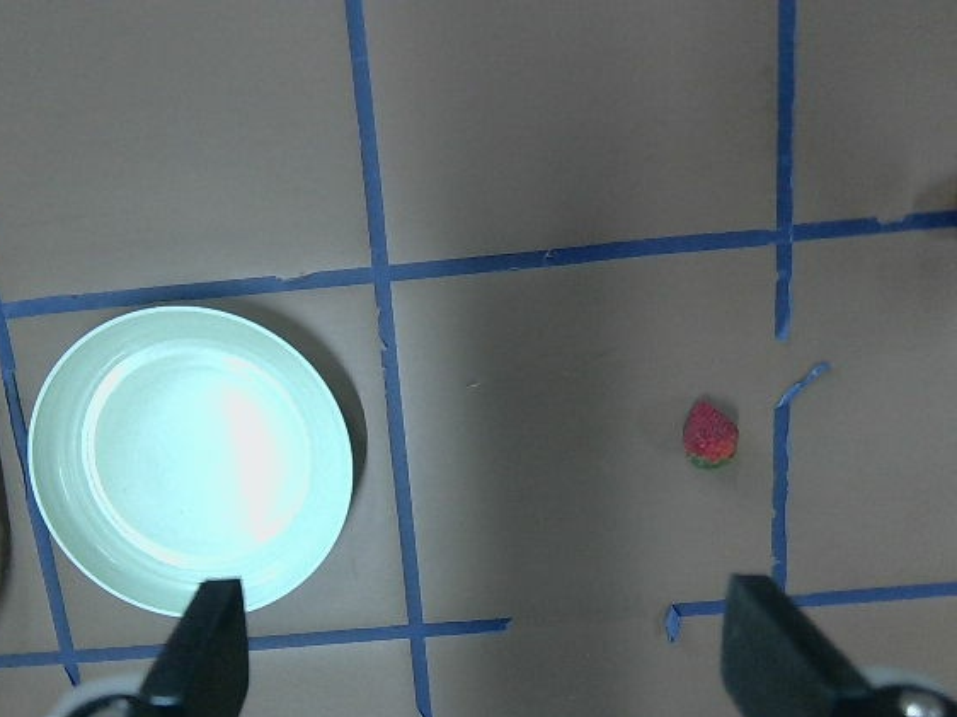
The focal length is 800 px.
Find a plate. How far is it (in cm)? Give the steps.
Position in the image: (191, 450)
Edge pixels: (29, 460), (351, 460)
Size in pixels = 351 − 29 = 322 px
Actual size ≈ 19.6 cm
Depth = focal length × actual size / size in pixels = 800 × 19.6 / 322 = 48.7 cm
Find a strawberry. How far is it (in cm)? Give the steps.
Position in the image: (709, 430)
Edge pixels: (685, 425), (735, 450)
Size in pixels = √((735 − 685)² + (450 − 425)²) = 56 px
Actual size ≈ 3.2 cm
Depth = focal length × actual size / size in pixels = 800 × 3.2 / 56 = 45.7 cm
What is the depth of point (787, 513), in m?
0.507
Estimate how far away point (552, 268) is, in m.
0.474
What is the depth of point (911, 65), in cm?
44.6
